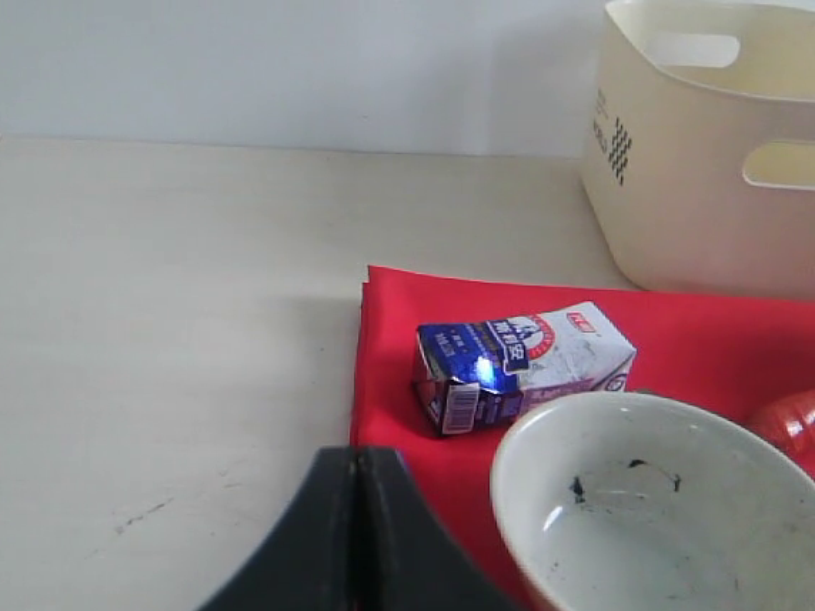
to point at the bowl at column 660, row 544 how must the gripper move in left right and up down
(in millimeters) right 129, then down 128
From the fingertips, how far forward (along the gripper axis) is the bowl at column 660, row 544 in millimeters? 149
